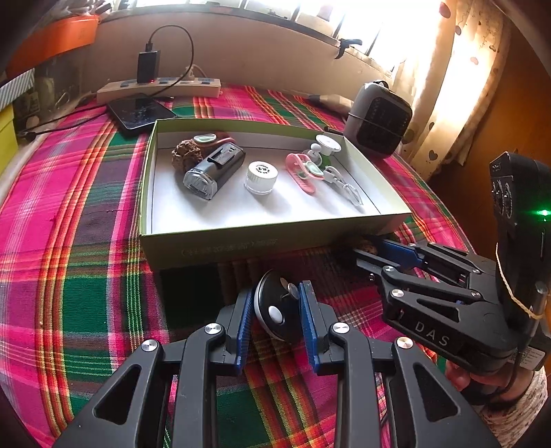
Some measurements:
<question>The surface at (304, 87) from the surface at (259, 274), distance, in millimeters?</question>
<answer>A string stretched from the surface at (304, 87) to the surface at (259, 274) would measure 604 mm.</answer>
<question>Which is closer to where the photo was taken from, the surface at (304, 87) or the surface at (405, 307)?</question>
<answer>Depth-wise, of the surface at (304, 87) and the surface at (405, 307), the nearer is the surface at (405, 307).</answer>
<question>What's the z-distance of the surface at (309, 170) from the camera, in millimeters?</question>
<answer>The surface at (309, 170) lies at roughly 204 mm from the camera.</answer>
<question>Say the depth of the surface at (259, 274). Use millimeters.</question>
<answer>From where the picture was taken, the surface at (259, 274) is about 141 mm away.</answer>
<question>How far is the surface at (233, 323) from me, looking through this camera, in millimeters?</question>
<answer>The scene depth at the surface at (233, 323) is 84 mm.</answer>
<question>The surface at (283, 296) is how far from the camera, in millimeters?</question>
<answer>The range from the camera to the surface at (283, 296) is 113 mm.</answer>
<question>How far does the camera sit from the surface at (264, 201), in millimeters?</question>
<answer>The surface at (264, 201) is at a depth of 184 mm.</answer>
